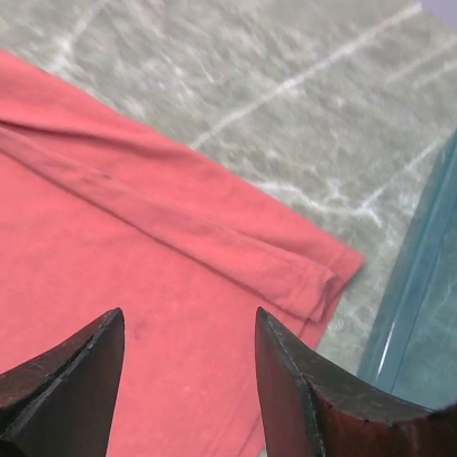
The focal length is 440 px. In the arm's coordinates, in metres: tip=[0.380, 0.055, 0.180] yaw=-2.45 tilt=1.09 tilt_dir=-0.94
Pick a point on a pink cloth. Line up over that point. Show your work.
Pink cloth: pixel (8, 210)
Going straight down, the gripper lands at: (169, 343)
Offset right in the image ≈ -0.117 m
Offset up in the image ≈ 0.093 m
Image right, in the arm's axes = (cos(yaw), sin(yaw)) = (cos(-2.45), sin(-2.45)) = (-0.770, -0.638)
Image up, in the arm's axes = (-sin(yaw), cos(yaw)) = (0.638, -0.770)
Move = offset right × image right + offset up × image up = -0.117 × (-0.770, -0.638) + 0.093 × (0.638, -0.770) = (0.149, 0.003) m
Target = tip + move = (0.380, 0.055) + (0.149, 0.003) = (0.529, 0.058) m
Distance to move = √(0.149² + 0.003²) = 0.149 m
Lined up to begin with (within 0.02 m)? 0.149 ≥ 0.02, so no
